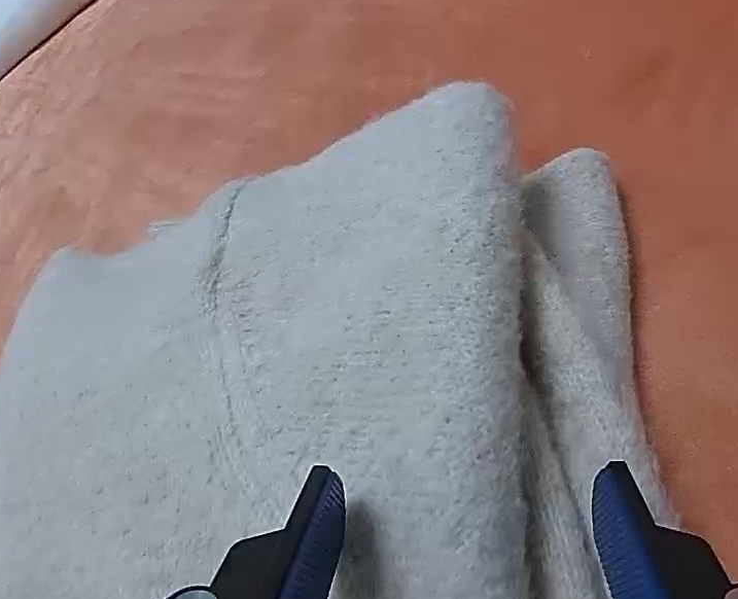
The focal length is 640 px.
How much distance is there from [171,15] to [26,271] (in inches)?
11.95

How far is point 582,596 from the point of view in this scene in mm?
125

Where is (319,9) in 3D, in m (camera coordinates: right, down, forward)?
(-0.039, -0.198, 0.406)

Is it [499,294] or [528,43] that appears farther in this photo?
[528,43]

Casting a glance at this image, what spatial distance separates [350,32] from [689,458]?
0.312 metres

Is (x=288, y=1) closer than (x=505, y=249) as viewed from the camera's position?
No

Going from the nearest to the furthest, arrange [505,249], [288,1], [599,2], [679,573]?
1. [679,573]
2. [505,249]
3. [599,2]
4. [288,1]

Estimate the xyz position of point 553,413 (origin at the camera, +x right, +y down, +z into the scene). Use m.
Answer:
(0.046, 0.029, 0.154)

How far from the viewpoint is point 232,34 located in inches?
18.27

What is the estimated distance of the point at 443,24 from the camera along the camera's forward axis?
0.321 metres

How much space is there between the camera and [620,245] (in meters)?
0.192

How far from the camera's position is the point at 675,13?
0.242m

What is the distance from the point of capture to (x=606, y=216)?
0.647ft

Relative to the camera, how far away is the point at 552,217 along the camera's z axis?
0.204 meters

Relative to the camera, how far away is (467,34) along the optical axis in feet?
1.000

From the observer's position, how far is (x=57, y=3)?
2.939 ft

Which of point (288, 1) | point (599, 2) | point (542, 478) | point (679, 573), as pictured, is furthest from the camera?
point (288, 1)

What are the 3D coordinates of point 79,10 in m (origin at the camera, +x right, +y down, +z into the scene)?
(-0.503, -0.482, 0.919)

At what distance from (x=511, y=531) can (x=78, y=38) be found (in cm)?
91.6

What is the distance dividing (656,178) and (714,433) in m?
0.096

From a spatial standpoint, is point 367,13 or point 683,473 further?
point 367,13

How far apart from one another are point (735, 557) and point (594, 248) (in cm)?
10.4

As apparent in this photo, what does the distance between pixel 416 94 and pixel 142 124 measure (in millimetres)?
260
